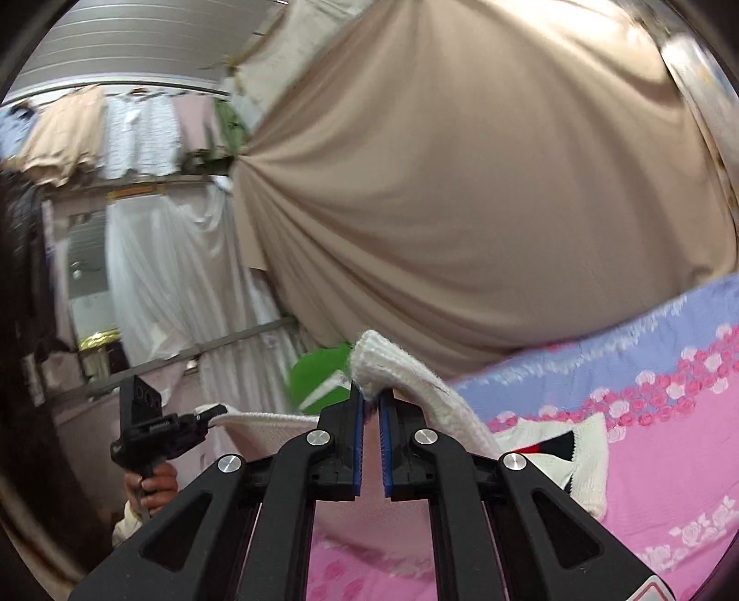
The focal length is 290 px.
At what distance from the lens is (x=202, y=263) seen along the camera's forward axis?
3.365 ft

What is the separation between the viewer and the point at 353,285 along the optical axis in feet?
3.130

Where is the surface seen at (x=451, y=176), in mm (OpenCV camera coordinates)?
(190, -312, 599)

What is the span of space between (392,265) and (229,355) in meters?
0.731

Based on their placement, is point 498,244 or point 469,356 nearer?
point 498,244

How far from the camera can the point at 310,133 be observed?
766mm

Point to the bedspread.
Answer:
(670, 463)

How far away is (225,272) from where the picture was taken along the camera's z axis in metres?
1.102

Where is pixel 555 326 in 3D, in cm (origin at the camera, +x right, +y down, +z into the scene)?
(46.0, 4.1, 60.3)

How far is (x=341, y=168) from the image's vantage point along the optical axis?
748mm

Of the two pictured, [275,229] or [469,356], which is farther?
[275,229]

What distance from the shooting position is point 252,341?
1.118 meters

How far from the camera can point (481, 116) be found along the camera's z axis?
51.1 centimetres

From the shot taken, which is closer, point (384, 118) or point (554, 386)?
point (554, 386)

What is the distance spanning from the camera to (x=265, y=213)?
3.474ft

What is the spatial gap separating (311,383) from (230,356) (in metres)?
0.354

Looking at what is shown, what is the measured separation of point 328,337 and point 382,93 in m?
0.922

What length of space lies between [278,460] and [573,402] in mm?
506
